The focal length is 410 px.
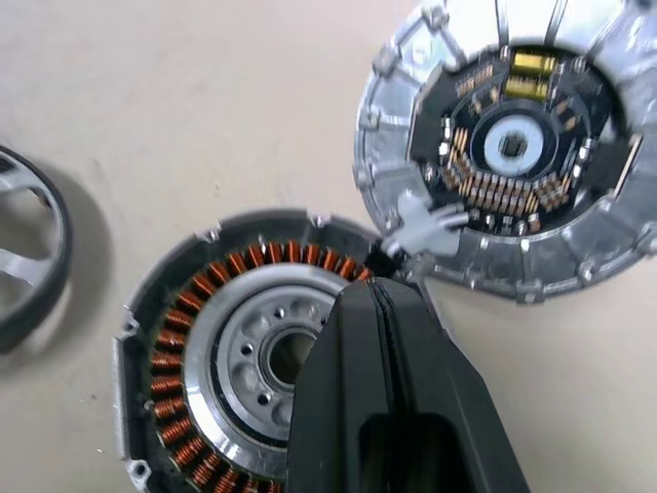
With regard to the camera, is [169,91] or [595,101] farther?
[169,91]

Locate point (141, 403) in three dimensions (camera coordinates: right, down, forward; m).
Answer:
(-0.046, 0.040, 0.102)

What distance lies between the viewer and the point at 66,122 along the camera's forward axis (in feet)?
0.52

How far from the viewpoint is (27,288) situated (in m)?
0.12

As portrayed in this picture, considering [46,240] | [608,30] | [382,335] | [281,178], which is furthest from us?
[281,178]

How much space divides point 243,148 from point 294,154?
0.02 metres

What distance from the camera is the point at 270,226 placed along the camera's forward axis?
0.13 meters

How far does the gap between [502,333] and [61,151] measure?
18.4 centimetres

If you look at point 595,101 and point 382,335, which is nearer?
point 382,335

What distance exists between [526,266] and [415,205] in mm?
38

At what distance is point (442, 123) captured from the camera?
0.401 feet

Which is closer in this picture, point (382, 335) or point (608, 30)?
point (382, 335)

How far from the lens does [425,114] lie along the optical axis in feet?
0.40

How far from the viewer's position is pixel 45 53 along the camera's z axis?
0.570 feet

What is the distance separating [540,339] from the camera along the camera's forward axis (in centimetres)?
15.9

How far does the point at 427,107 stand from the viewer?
12.1cm

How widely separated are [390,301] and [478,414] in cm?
2.6

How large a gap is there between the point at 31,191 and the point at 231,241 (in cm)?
7.9

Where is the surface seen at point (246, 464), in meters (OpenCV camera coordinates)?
(-0.019, 0.055, 0.101)

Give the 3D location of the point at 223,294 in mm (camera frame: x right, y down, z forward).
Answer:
(-29, 14, 119)

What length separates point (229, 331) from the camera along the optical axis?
11.3 cm

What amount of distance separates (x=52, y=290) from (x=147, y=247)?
0.109 ft

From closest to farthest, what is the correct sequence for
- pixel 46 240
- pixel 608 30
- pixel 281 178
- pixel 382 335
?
pixel 382 335 < pixel 608 30 < pixel 46 240 < pixel 281 178
